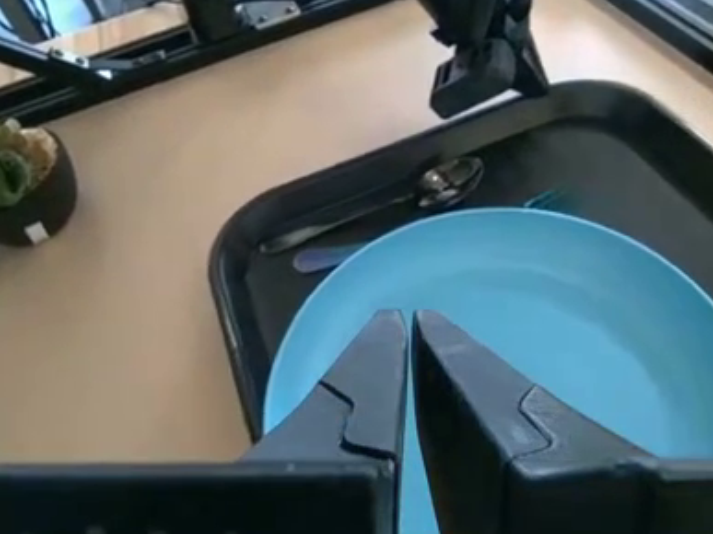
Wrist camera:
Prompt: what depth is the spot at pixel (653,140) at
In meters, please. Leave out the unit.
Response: 0.437

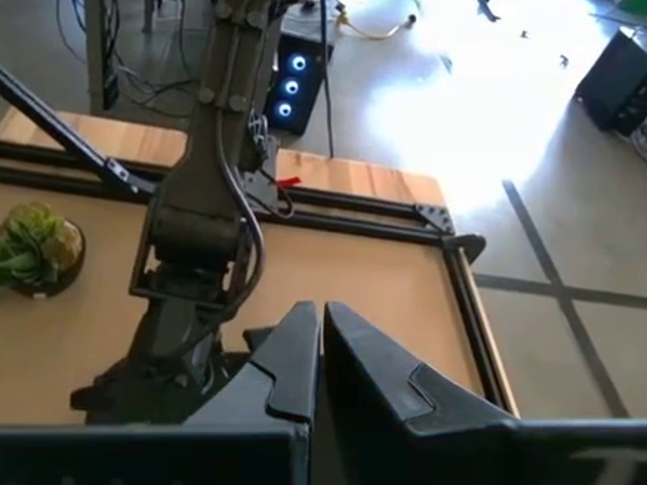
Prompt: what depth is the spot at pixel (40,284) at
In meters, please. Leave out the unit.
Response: 0.497

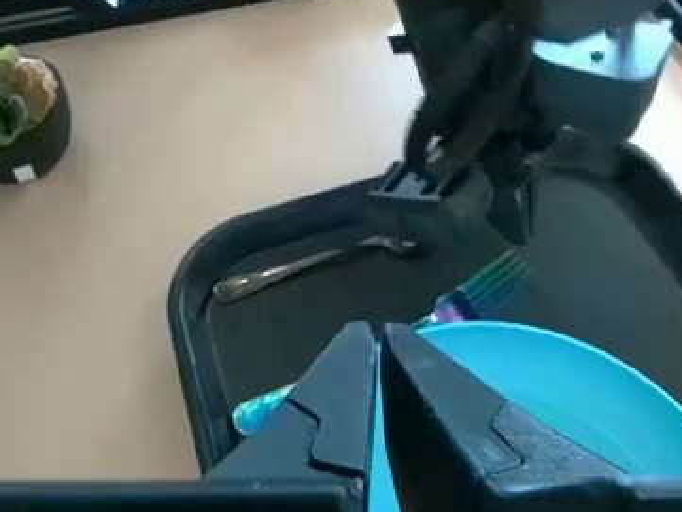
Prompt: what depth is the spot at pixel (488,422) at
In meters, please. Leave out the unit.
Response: 0.068

